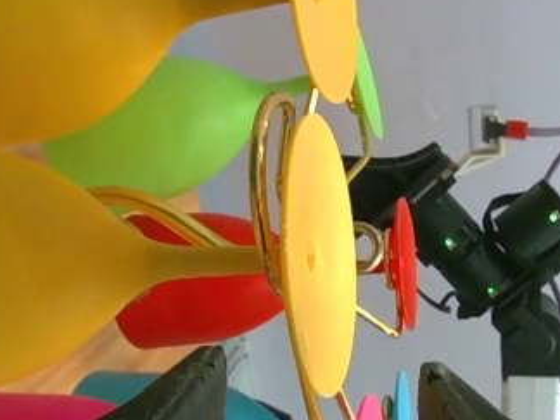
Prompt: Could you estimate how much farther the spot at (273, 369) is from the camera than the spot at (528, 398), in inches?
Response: ~18.4 inches

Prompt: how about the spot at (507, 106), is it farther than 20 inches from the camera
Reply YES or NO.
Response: YES

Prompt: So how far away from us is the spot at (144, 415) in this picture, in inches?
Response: ~3.9 inches

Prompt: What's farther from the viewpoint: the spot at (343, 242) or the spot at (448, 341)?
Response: the spot at (448, 341)

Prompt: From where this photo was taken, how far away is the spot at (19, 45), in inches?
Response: ~9.2 inches

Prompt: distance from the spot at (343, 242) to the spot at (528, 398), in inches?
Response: ~18.0 inches

